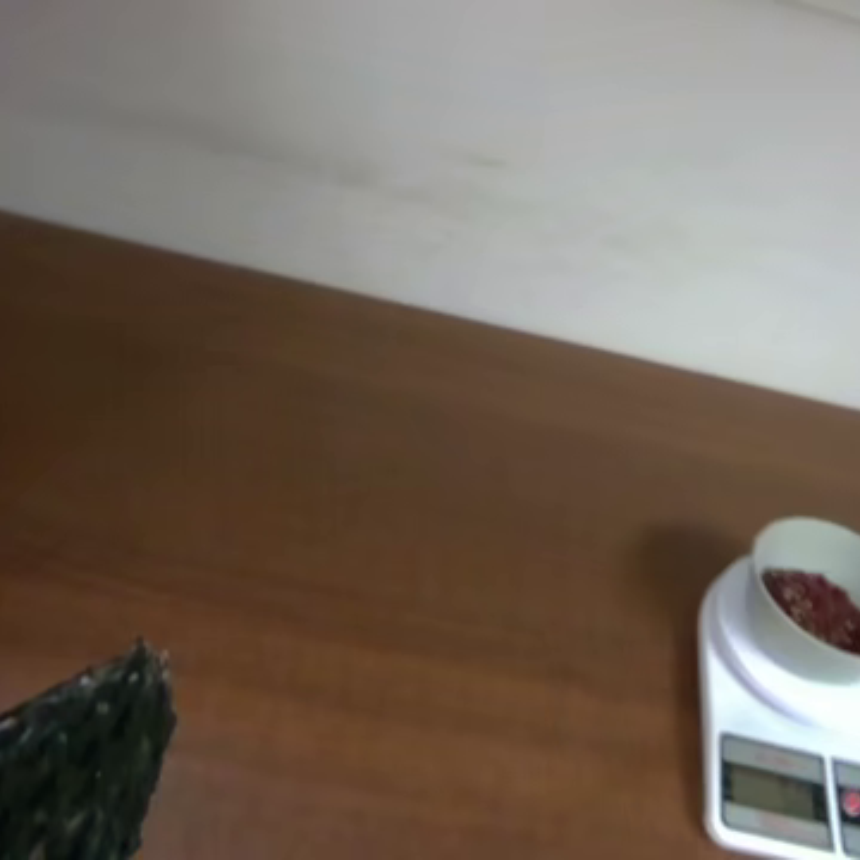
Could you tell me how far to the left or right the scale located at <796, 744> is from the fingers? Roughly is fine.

Best guess: 6 inches to the right.

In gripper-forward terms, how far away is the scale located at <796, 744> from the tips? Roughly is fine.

11 inches forward.

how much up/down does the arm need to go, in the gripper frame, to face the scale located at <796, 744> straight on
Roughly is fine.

Moving 12 inches down aligns it.

